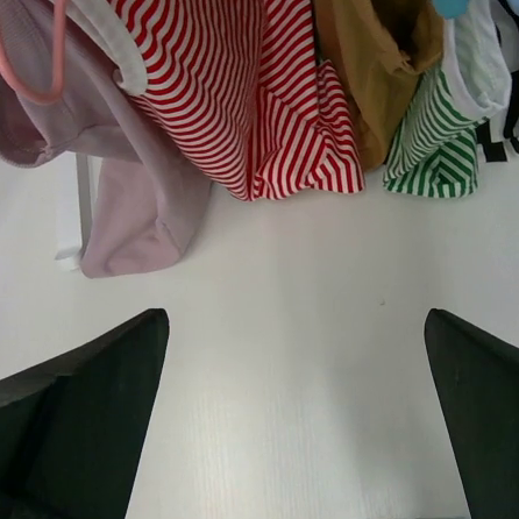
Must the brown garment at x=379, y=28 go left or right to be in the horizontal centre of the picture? left
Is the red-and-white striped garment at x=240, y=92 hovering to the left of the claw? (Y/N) Y
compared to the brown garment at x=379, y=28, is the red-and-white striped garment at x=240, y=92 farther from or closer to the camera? farther
